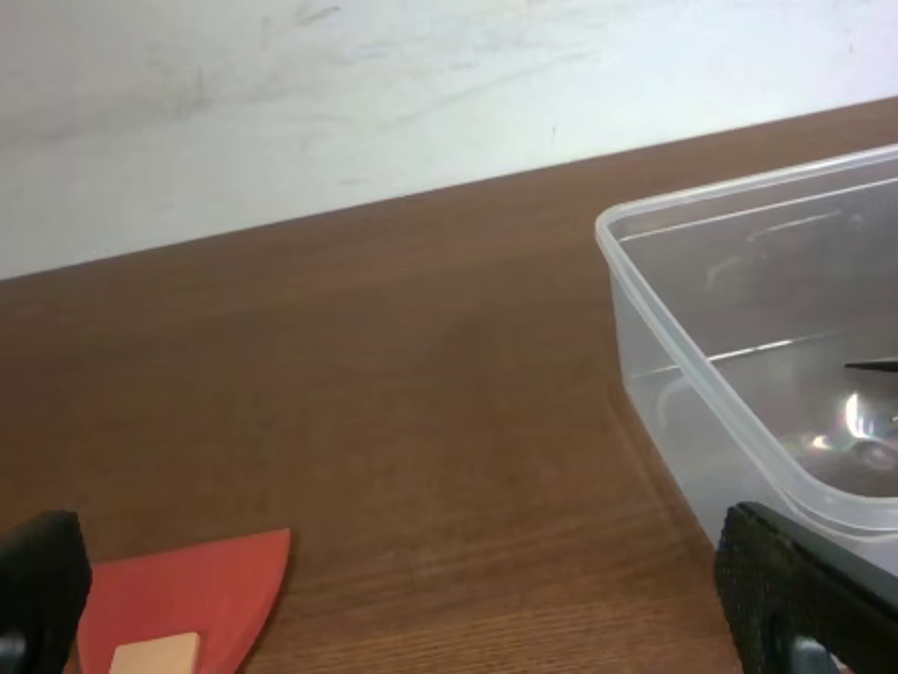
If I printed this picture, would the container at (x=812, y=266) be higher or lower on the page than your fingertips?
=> Higher.
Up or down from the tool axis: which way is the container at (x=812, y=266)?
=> down
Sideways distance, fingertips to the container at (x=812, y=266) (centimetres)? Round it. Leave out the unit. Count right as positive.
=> 20
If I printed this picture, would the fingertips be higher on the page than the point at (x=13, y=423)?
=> No.
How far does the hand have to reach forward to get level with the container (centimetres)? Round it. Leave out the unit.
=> 23
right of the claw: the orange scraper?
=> No.
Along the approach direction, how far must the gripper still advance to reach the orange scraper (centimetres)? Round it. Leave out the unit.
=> 13
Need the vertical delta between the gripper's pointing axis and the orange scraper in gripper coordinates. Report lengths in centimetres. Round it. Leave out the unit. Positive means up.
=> -16
